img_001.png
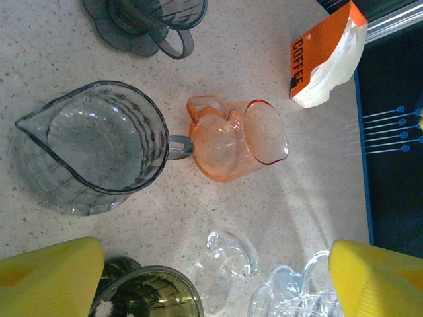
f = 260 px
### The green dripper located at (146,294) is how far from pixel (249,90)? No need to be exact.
32 cm.

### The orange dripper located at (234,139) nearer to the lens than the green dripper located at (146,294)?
No.

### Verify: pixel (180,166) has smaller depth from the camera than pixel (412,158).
Yes.

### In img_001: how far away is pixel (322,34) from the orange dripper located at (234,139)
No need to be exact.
33 cm.

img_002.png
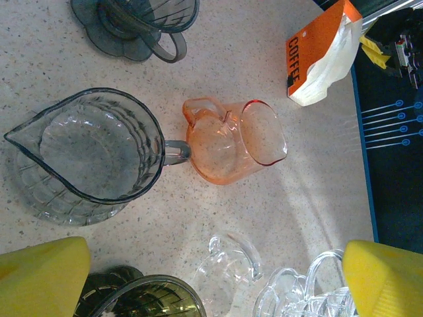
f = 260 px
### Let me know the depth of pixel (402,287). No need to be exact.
7 cm.

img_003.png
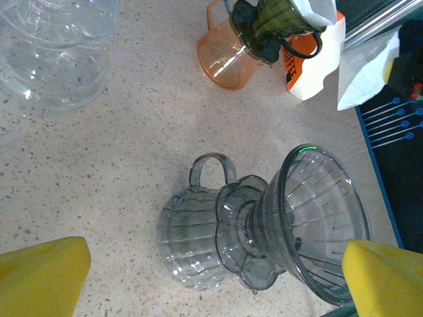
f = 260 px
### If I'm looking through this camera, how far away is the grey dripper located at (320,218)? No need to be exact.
21 cm.

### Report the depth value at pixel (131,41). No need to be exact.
34 cm.

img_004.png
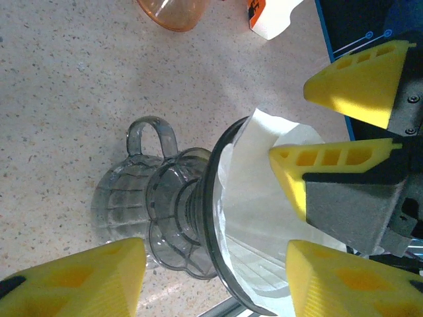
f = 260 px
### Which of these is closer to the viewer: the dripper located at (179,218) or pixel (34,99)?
The dripper located at (179,218).

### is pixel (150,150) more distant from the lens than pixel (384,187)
Yes.

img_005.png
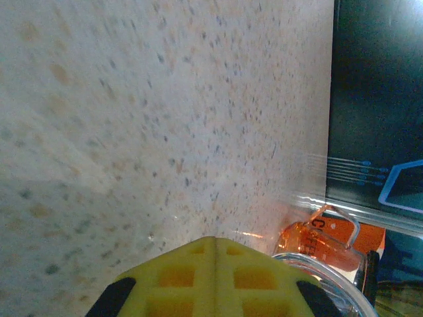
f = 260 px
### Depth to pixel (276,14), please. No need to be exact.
16 cm.

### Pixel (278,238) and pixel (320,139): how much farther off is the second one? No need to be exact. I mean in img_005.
16 cm.

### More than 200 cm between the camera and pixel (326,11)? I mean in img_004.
No.

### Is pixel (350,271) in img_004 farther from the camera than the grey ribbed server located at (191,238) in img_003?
No.

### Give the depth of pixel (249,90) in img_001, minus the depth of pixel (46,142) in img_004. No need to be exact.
19 cm.

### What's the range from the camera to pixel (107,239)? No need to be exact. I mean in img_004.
23 cm.

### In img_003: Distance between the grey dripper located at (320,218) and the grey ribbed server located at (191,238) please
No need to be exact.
11 cm.

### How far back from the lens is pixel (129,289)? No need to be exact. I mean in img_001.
22 cm.

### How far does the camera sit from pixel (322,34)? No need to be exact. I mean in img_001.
46 cm.

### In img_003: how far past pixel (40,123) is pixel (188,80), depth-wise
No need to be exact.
14 cm.

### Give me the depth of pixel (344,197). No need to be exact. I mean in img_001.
60 cm.

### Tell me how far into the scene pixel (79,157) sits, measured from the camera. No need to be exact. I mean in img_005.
6 cm.

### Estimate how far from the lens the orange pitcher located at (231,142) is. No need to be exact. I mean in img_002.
27 cm.

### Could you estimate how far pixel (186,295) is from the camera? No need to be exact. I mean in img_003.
27 cm.

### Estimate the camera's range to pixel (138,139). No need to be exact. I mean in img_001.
25 cm.

